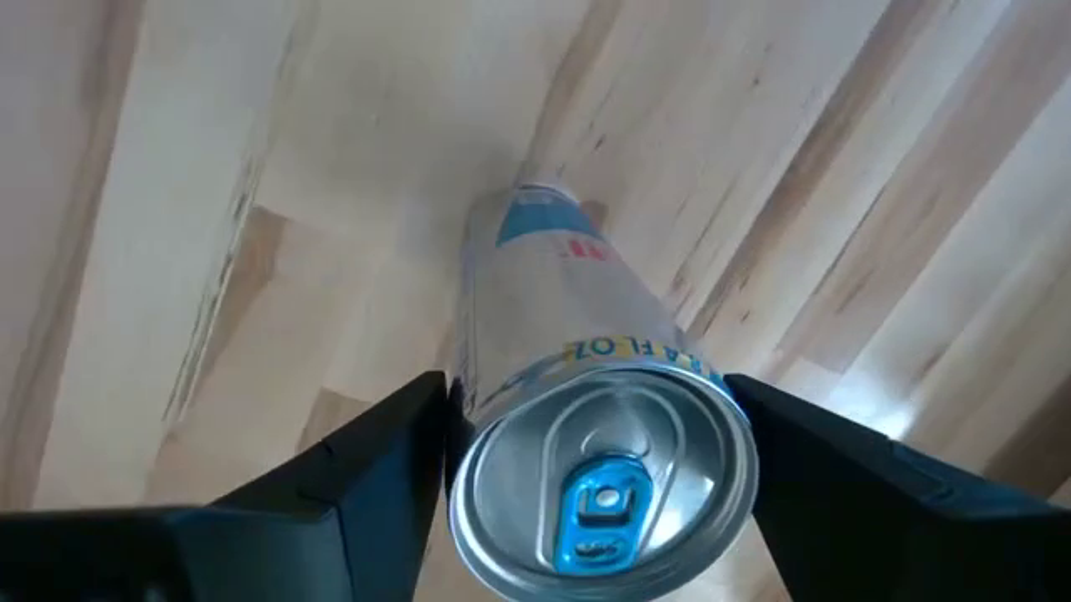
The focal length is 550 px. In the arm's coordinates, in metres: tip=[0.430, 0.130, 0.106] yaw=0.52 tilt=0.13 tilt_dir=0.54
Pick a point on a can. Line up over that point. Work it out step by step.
Can: pixel (604, 485)
Where the gripper would land: (598, 396)
Error right in the picture ≈ -0.003 m
Error up in the picture ≈ -0.004 m
Picture right, in the arm's axes = (cos(yaw), sin(yaw)) = (cos(0.52), sin(0.52)) = (0.868, 0.497)
Picture up, in the arm's axes = (-sin(yaw), cos(yaw)) = (-0.497, 0.868)
Move = error right · picture right + error up · picture up = -0.003 · (0.868, 0.497) + (-0.004) · (-0.497, 0.868) = (-0.001, -0.005) m
Target = tip + move = (0.430, 0.130) + (-0.001, -0.005) = (0.429, 0.125) m
Length of the move = √((-0.001)² + (-0.005)²) = 0.005 m
Lined up before the move (within 0.02 m)? 0.005 < 0.02, so yes
